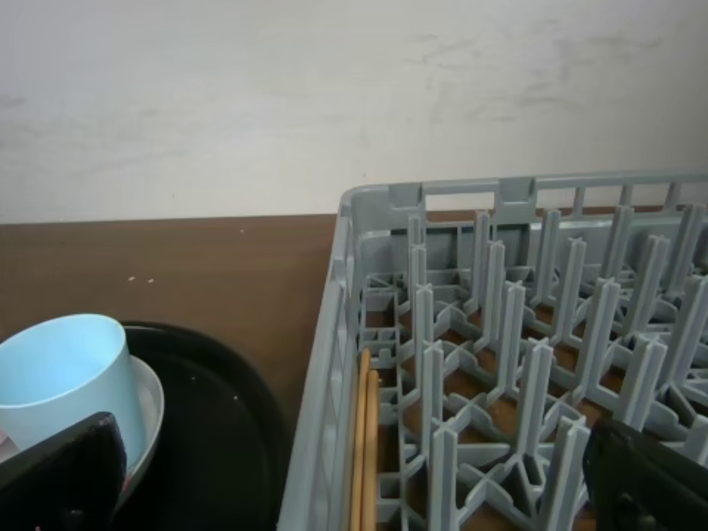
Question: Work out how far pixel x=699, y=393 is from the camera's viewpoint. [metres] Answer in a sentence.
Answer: Pixel x=699, y=393 appears at a camera distance of 0.300 metres.

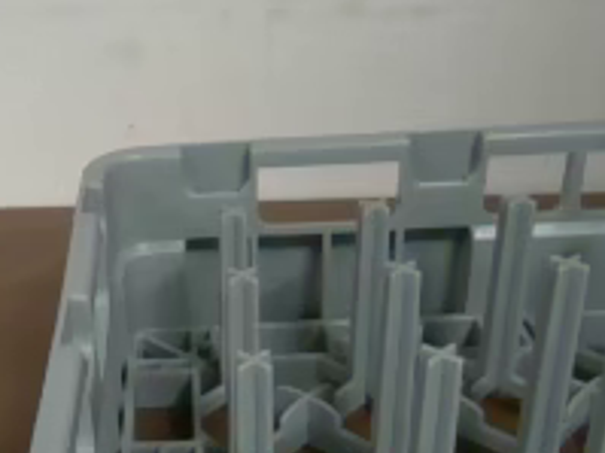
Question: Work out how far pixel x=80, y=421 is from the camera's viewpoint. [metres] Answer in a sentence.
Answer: Pixel x=80, y=421 appears at a camera distance of 0.262 metres.

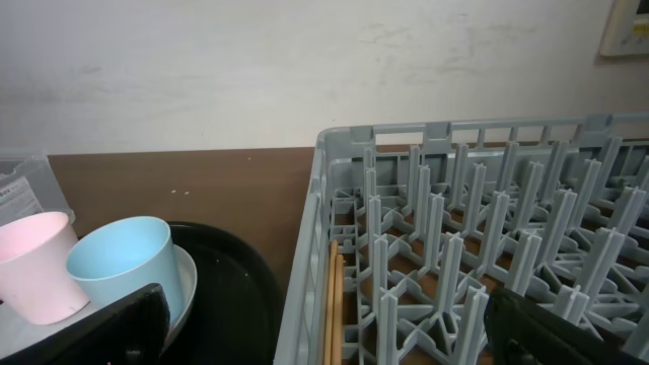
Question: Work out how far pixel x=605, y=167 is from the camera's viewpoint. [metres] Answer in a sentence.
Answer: Pixel x=605, y=167 appears at a camera distance of 0.384 metres.

